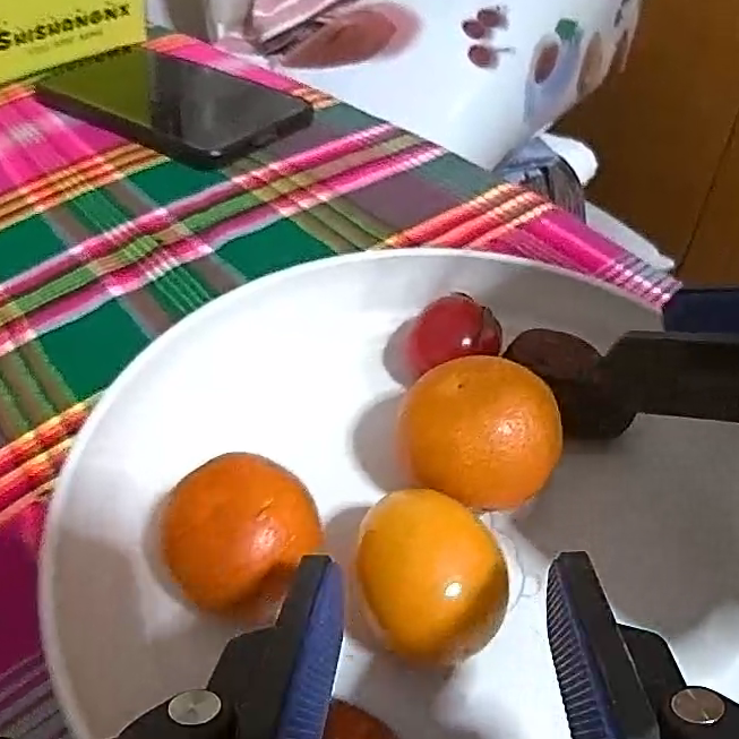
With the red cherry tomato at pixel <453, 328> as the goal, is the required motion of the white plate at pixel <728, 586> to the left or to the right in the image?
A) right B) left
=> B)
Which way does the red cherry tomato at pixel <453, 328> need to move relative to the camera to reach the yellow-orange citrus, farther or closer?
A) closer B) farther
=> A)
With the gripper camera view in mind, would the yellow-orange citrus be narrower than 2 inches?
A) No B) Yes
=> B)
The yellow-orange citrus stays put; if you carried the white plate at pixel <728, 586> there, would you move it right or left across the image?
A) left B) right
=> A)
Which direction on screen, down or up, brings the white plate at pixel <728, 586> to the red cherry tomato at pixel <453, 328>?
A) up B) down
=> A)
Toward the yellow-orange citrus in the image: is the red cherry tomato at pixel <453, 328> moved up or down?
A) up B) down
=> B)
